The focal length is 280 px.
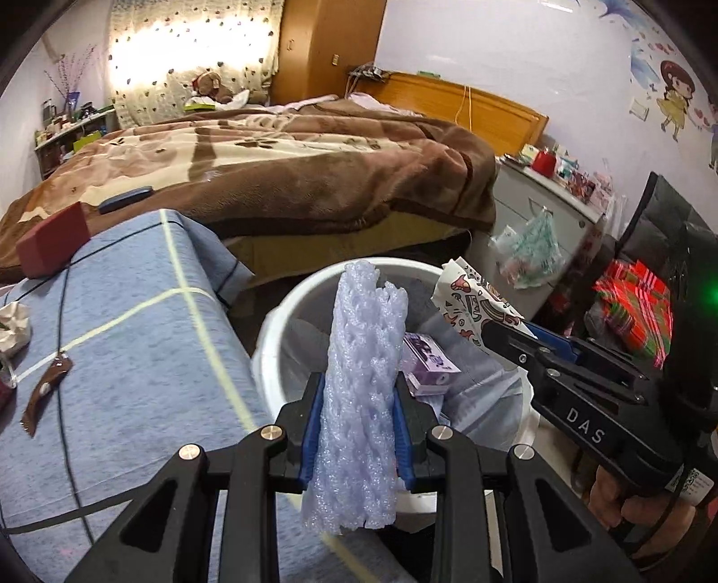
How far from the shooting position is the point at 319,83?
1433 millimetres

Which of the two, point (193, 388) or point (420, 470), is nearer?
point (420, 470)

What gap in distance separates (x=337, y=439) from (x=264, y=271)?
555 millimetres

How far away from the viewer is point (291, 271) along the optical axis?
63.1 centimetres

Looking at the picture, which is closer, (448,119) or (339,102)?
(448,119)

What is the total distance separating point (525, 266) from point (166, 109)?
106.69 inches

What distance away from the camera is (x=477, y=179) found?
765 millimetres

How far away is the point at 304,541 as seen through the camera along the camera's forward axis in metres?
0.113

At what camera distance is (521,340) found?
0.138m

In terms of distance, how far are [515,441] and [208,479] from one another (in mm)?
208

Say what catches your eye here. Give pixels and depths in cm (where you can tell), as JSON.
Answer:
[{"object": "red box", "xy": [54, 242]}, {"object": "cup", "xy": [471, 300], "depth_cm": 17.8}, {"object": "pale lilac foam net sleeve", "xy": [363, 358]}, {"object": "brown wrapper", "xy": [45, 390]}, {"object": "bed", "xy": [292, 165], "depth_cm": 55.0}, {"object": "white trash bin", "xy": [287, 314], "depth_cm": 21.9}]

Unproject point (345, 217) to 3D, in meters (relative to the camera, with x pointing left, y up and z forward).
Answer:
(0.021, 0.214, 0.616)

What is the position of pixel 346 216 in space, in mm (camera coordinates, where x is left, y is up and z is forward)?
(19, 217, 617)

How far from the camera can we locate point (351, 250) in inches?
27.32

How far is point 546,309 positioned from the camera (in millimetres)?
896

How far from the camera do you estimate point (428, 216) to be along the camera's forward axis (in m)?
0.785

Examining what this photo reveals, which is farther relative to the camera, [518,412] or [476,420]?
[476,420]

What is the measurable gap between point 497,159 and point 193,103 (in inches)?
88.77
